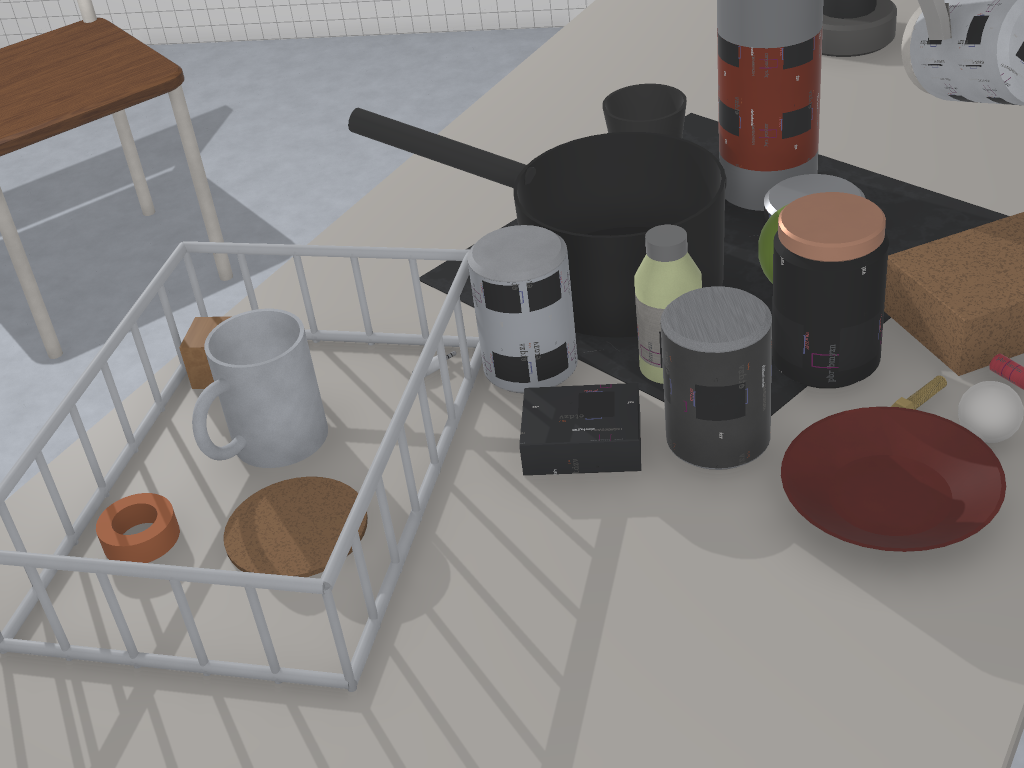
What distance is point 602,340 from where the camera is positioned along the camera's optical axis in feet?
3.606

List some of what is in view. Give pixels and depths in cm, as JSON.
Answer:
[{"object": "ball", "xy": [991, 411], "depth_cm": 93.0}]

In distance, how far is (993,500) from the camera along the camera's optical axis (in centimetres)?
88.5

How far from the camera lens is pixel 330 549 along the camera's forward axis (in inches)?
36.85

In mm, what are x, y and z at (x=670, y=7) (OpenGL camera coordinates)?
(185, 440, -1610)

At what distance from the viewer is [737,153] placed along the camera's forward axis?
1.207 meters

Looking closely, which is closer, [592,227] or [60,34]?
[592,227]

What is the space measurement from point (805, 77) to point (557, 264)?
12.50 inches

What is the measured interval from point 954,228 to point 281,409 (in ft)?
1.946

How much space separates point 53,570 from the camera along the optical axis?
3.094 ft

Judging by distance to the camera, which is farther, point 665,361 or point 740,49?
point 740,49

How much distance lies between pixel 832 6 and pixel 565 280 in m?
0.619

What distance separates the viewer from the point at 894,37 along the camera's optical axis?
147.3cm

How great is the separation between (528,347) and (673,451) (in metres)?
0.136

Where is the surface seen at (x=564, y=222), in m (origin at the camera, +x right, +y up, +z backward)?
(0.046, 0.141, -1.204)

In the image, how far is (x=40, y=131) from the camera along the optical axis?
2461mm

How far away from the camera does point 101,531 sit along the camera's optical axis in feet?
3.126

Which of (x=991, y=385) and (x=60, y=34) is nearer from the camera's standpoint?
(x=991, y=385)
